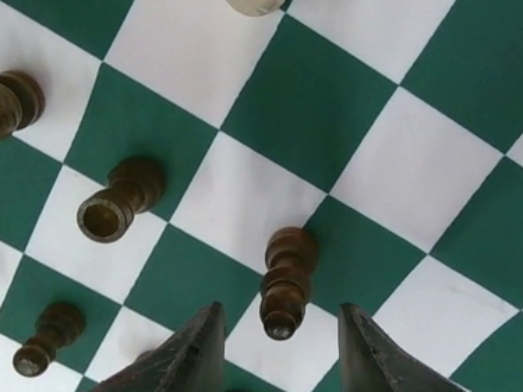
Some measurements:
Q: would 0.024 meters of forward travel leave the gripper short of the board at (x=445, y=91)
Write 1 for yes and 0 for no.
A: 1
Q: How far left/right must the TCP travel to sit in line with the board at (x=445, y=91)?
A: About 4.6 centimeters right.
